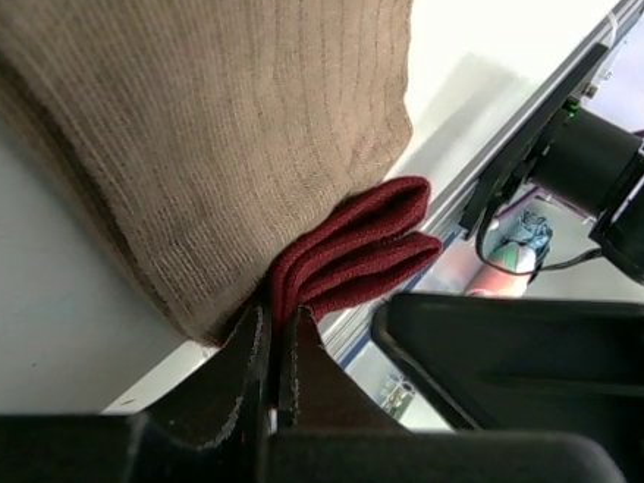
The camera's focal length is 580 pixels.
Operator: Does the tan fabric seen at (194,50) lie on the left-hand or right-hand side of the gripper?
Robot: left
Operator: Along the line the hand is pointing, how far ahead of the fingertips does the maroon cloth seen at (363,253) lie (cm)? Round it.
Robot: 2 cm
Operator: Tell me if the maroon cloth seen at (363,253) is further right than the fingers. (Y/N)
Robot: Y
